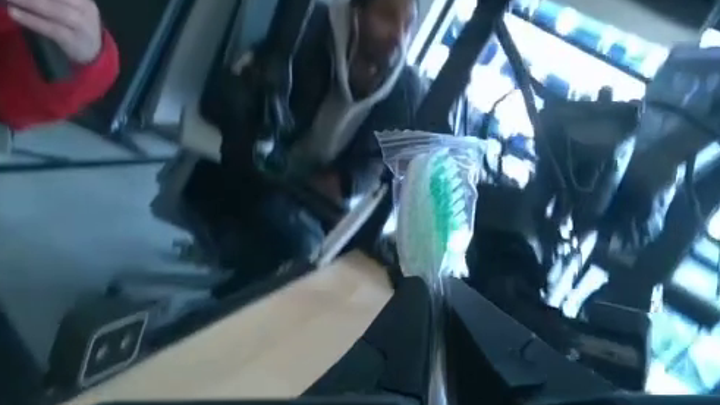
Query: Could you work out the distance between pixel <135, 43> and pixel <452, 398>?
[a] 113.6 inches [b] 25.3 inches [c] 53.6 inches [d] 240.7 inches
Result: a
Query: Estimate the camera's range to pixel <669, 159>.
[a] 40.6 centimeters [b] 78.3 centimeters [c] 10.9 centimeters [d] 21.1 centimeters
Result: a
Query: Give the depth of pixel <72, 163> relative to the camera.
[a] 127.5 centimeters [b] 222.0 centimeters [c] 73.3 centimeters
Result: b
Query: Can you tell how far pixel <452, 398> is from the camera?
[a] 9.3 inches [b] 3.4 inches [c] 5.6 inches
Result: b
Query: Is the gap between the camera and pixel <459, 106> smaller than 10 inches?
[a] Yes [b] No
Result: b
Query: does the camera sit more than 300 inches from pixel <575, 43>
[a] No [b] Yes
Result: a
